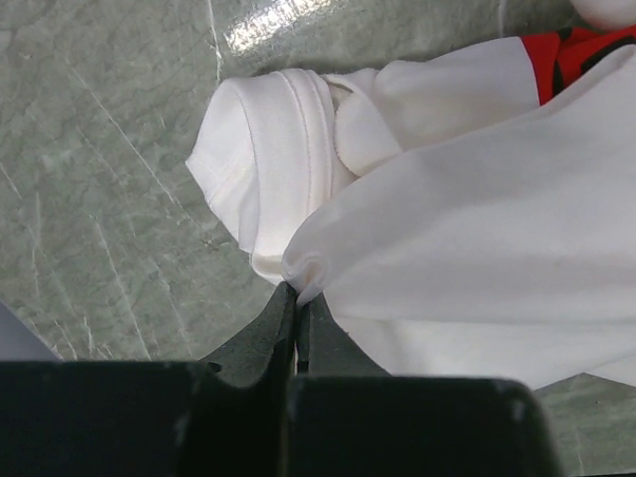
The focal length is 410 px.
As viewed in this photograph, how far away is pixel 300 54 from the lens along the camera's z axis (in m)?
0.187

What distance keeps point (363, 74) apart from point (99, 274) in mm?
222

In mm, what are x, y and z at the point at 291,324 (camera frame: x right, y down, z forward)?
(-7, 22, 104)

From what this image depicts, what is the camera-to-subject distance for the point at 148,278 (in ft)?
0.909

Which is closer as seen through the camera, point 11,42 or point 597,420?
point 11,42

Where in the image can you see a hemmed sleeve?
(261,163)

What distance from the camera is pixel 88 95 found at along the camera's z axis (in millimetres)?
217

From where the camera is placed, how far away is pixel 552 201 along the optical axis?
0.527 feet

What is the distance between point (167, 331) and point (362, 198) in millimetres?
209

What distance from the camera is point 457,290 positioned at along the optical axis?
0.543 feet

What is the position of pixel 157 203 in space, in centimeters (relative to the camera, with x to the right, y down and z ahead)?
(-9.5, -2.1, 24.4)

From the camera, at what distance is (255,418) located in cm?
4.9

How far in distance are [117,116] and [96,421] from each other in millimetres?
223

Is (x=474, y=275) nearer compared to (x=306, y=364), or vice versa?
(x=306, y=364)

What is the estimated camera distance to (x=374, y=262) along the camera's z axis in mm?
158

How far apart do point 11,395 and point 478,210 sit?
0.506ft

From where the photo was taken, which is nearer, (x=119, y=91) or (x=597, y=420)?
(x=119, y=91)

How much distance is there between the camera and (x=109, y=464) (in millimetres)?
29
